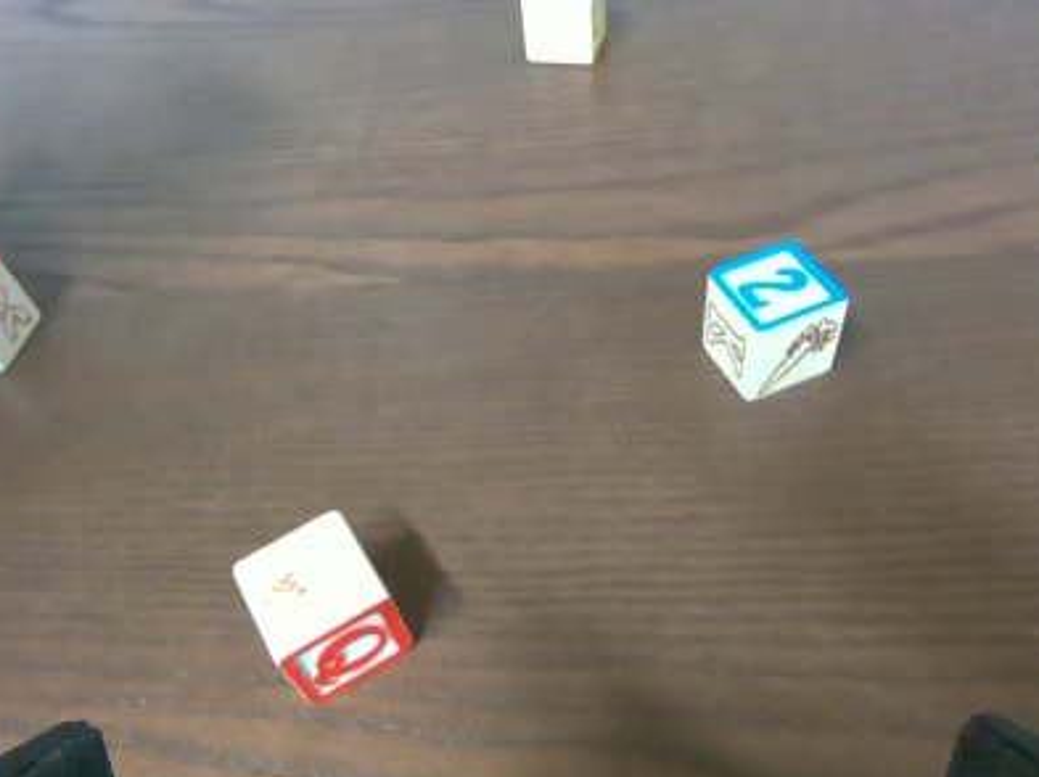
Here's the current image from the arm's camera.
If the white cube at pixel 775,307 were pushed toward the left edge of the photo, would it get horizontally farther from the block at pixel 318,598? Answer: no
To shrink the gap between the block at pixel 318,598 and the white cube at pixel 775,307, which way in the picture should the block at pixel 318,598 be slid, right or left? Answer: right
